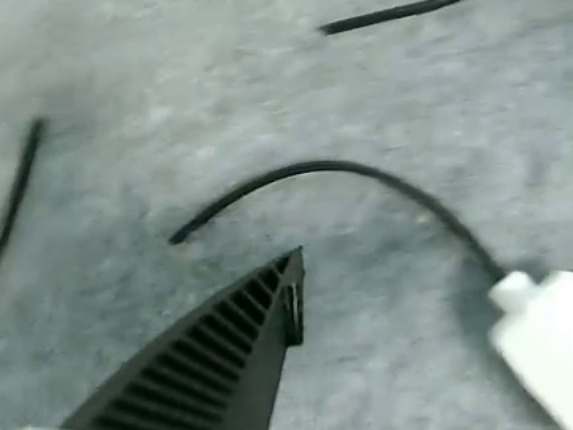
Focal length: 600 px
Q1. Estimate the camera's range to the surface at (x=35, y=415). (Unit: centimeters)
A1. about 21.7 cm

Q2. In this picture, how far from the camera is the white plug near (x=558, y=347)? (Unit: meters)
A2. about 0.158 m

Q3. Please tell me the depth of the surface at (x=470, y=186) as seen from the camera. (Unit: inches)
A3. about 7.0 in

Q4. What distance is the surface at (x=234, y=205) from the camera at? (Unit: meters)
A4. about 0.202 m

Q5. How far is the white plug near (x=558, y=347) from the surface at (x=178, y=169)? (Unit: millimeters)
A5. about 131 mm

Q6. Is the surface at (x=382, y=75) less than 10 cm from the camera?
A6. no

